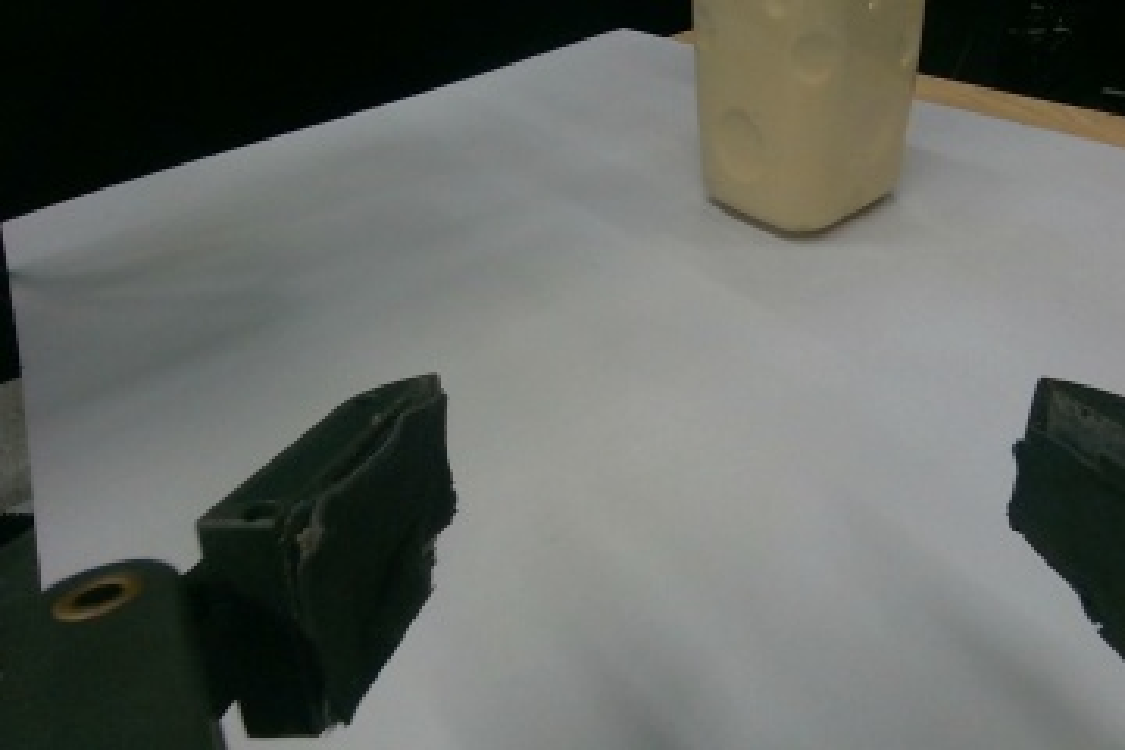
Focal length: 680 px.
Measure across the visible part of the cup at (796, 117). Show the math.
Actual size ≈ 9.6 cm
Edge pixels: (698, 117), (907, 117)
Size in pixels = 907 − 698 = 209 px
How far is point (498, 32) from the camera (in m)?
0.665
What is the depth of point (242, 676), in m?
0.065
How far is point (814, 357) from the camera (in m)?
0.259
